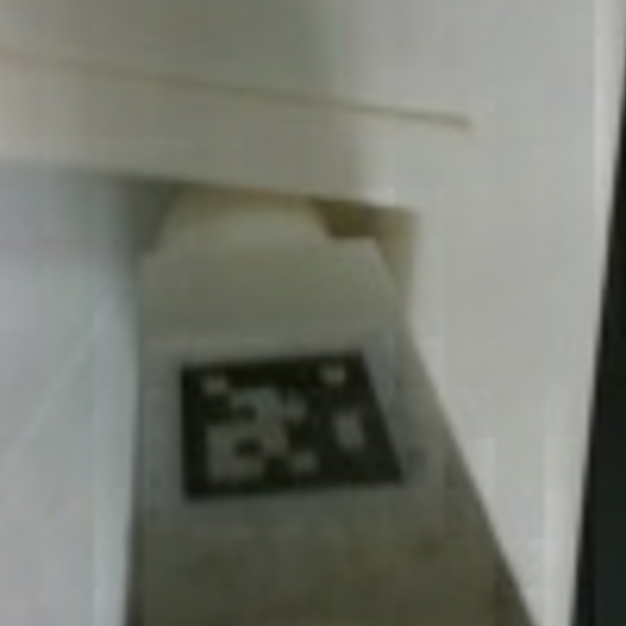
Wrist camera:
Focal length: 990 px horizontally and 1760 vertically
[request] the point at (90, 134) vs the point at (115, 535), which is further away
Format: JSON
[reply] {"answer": "point at (115, 535)"}
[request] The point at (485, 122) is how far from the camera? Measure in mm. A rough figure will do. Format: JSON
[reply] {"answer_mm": 131}
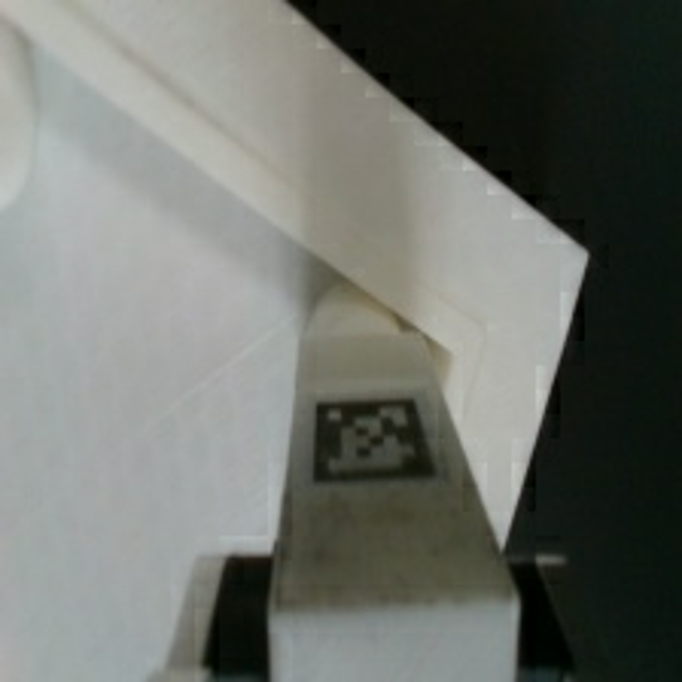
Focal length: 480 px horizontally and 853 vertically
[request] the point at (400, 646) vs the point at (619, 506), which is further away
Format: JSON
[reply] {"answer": "point at (619, 506)"}
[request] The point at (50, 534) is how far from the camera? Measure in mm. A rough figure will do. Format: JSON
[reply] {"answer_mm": 156}
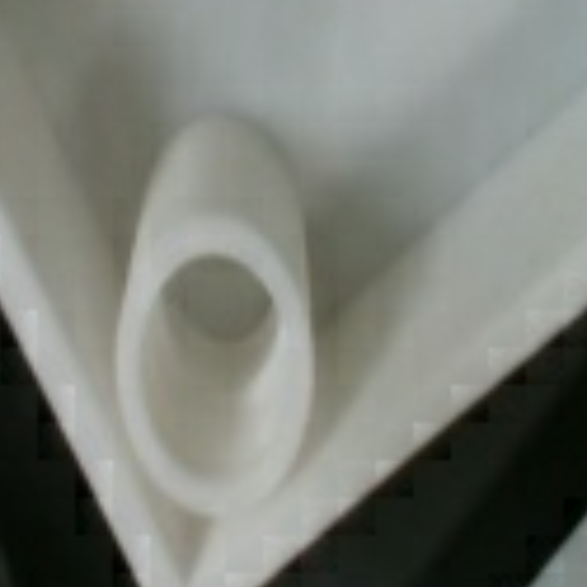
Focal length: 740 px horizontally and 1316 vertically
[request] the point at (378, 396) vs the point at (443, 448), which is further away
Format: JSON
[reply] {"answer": "point at (443, 448)"}
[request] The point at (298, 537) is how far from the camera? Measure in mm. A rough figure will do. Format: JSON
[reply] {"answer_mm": 128}
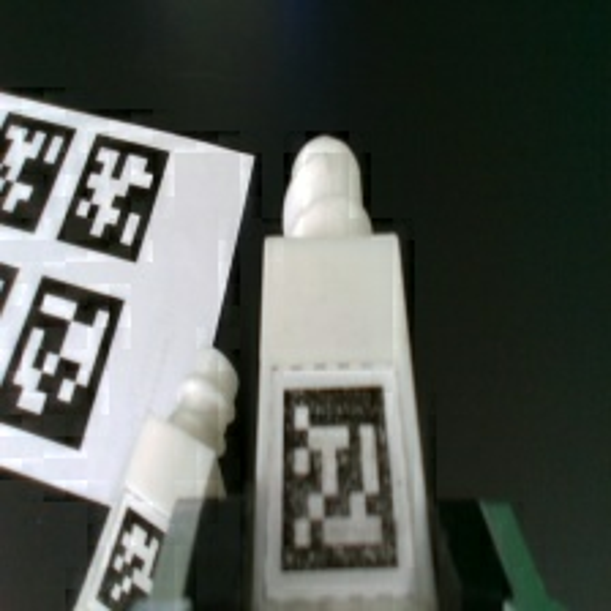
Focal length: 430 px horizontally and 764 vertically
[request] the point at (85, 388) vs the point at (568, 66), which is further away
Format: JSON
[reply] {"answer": "point at (568, 66)"}
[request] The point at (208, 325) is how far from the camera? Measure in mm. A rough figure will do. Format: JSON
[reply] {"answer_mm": 212}
